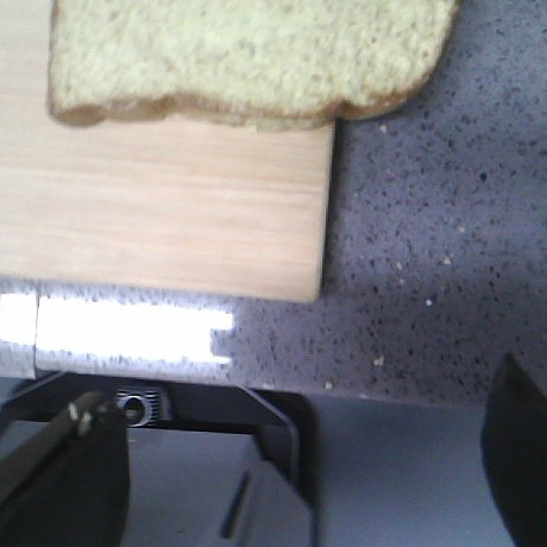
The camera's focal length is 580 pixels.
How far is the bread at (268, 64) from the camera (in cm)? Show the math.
Real size ≈ 13.4 cm
Endpoints: (50, 64), (435, 64)
Apparent size = 435 - 50 = 385 px
Distance from the camera = focal length × real size / apparent size = 580 × 13.4 / 385 = 20.2 cm
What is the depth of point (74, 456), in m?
0.093
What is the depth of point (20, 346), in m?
0.243
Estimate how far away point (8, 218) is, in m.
0.226
